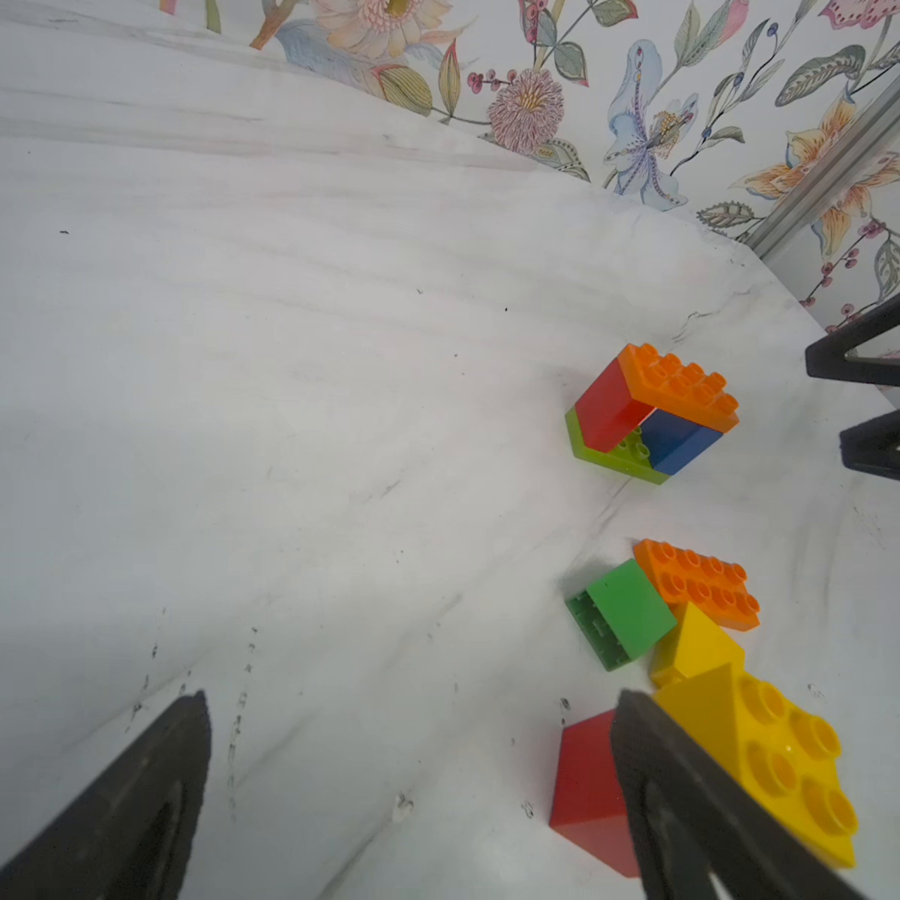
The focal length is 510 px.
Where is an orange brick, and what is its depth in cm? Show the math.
Position in the image: (678, 388)
Endpoints: (619, 364), (736, 408)
Span in the image = √((736 − 619)² + (408 − 364)²) = 125 px
Actual span ≈ 6.4 cm
Depth = focal length × actual span / span in the image = 510 × 6.4 / 125 = 26.1 cm
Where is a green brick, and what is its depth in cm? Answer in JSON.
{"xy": [623, 616], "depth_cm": 21.0}
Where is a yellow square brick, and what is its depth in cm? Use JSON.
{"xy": [778, 748], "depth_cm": 11.5}
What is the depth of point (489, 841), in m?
0.157
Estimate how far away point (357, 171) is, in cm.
38.2
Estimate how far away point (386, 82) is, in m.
0.517
